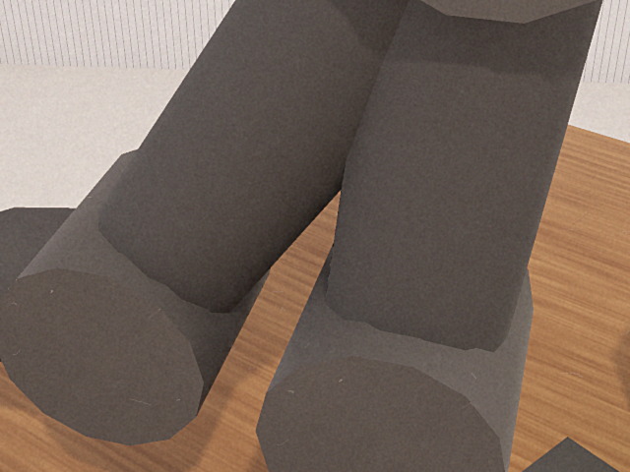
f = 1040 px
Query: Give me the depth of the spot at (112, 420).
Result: About 19.1 inches
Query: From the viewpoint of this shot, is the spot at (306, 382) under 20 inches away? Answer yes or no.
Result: Yes
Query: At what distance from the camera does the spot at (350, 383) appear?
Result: About 15.7 inches
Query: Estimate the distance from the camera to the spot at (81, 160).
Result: About 98.9 inches
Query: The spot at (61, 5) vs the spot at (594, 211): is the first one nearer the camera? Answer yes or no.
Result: No
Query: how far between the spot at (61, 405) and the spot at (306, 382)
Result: About 5.7 inches
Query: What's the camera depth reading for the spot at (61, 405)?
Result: About 19.2 inches
